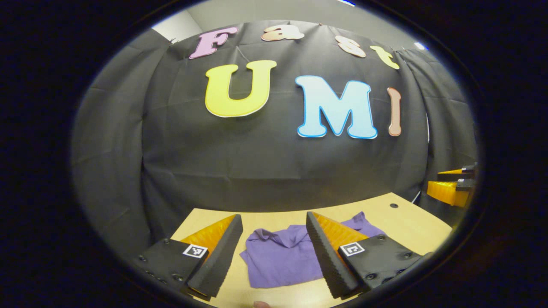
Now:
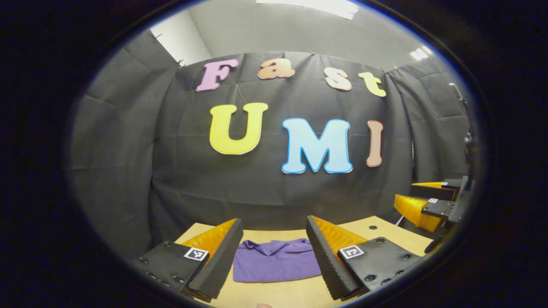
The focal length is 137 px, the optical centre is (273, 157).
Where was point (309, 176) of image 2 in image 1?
[330, 142]
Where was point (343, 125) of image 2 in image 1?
[363, 87]
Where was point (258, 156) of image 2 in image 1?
[268, 119]
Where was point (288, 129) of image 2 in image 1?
[303, 86]
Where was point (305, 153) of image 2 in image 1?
[325, 113]
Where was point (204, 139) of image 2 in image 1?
[198, 104]
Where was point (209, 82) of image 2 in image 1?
[205, 48]
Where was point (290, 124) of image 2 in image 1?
[305, 81]
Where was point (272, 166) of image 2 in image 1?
[286, 129]
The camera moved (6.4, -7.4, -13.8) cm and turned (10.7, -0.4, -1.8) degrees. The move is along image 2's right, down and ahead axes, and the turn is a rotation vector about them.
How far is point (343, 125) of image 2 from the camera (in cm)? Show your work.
Match in image 1: (363, 87)
Lens distortion: too large to triangulate
Depth by eye ~ 67.2 cm
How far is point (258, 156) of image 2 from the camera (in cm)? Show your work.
Match in image 1: (268, 119)
Lens distortion: too large to triangulate
Depth by eye ~ 71.3 cm
